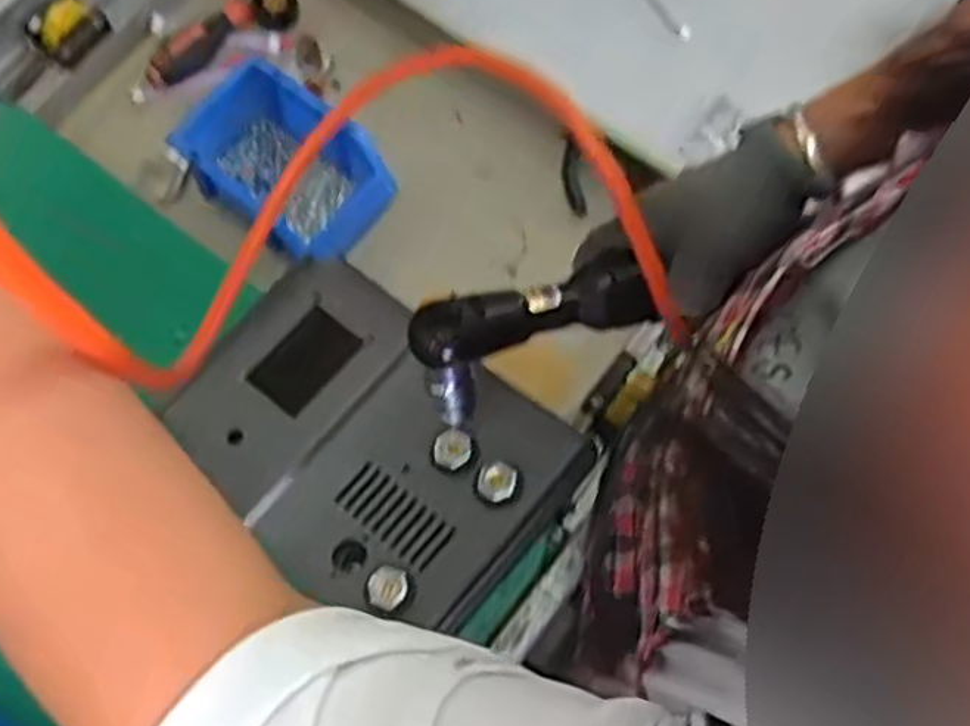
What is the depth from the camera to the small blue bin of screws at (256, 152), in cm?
74.6
